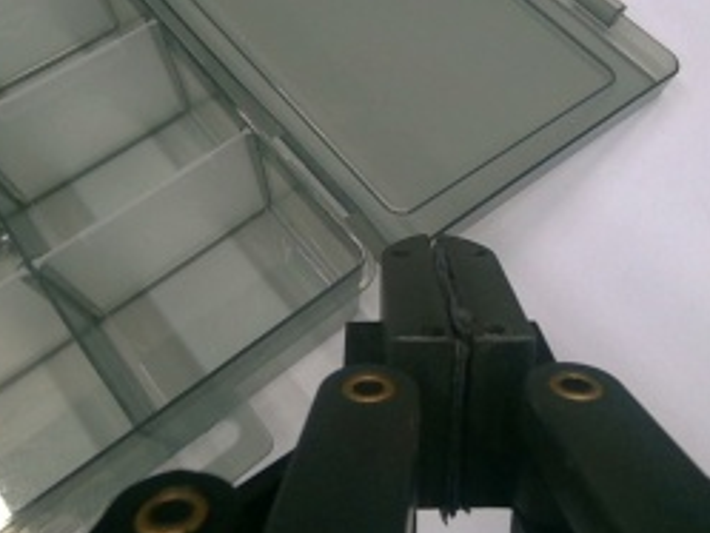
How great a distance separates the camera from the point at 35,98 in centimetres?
17.1

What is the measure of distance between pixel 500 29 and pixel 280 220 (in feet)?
0.370

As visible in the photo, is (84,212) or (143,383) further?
(84,212)

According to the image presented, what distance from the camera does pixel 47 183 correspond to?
199 mm

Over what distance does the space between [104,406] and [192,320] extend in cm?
3.3

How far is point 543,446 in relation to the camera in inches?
2.55

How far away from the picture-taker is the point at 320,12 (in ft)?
0.766

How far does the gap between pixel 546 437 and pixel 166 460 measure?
0.131m

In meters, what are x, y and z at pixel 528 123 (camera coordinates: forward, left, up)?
(0.214, -0.061, 0.050)

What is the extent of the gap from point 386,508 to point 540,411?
22 millimetres

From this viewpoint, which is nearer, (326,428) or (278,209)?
(326,428)

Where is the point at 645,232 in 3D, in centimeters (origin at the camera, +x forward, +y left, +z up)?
(19.8, -9.5, 1.1)

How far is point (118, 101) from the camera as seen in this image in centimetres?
19.1

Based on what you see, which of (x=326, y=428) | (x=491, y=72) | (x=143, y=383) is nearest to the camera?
(x=326, y=428)

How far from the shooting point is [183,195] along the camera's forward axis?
16.5 centimetres

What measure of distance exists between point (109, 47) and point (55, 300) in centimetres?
7.2

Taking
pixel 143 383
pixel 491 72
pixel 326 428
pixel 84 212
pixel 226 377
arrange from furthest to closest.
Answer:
pixel 491 72 → pixel 84 212 → pixel 143 383 → pixel 226 377 → pixel 326 428

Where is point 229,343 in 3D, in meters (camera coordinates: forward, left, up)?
(0.184, 0.037, -0.023)

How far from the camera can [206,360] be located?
18.2cm

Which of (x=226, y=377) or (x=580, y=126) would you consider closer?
(x=226, y=377)

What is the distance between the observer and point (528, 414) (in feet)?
0.224

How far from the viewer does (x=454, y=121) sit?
21.4 centimetres

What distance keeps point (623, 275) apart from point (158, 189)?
0.140m
